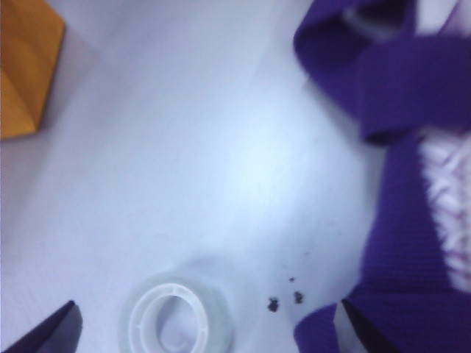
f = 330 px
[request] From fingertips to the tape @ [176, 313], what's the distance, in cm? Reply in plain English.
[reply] About 7.5 cm straight-line.
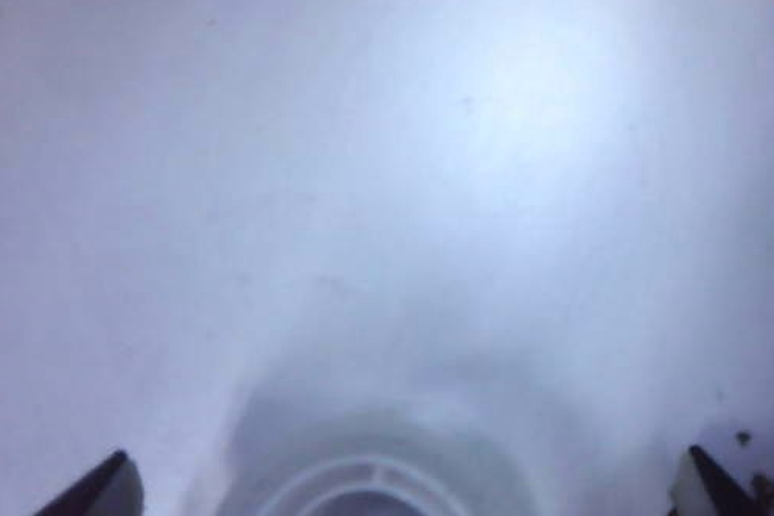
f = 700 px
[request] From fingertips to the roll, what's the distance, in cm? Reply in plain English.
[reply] About 1.5 cm straight-line.
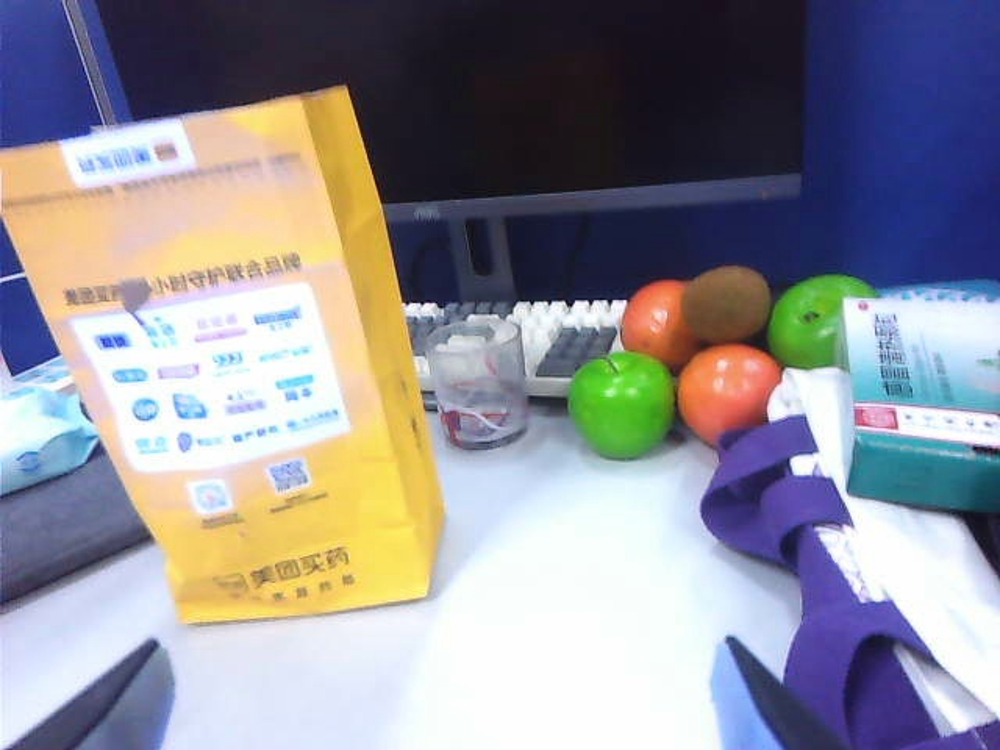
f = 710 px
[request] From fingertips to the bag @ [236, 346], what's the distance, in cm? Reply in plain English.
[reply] About 28.2 cm straight-line.
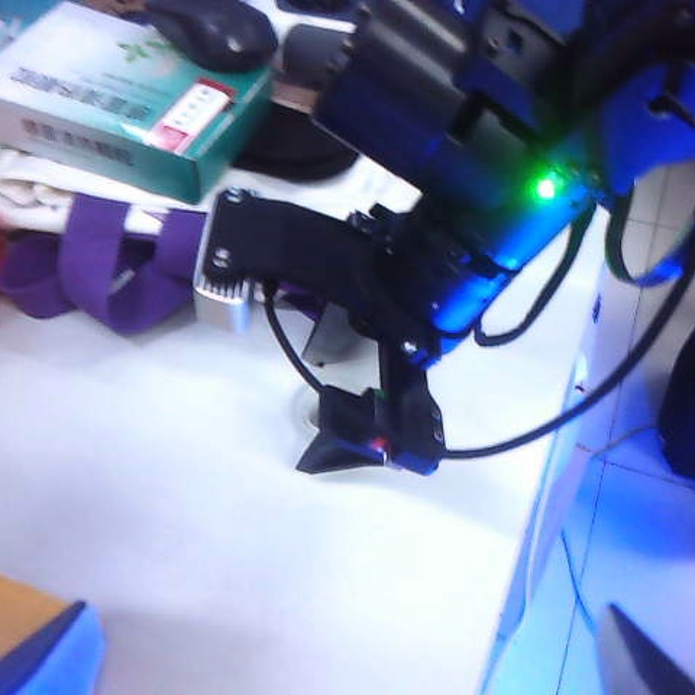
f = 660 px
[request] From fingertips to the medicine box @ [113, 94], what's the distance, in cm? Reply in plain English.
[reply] About 38.6 cm straight-line.
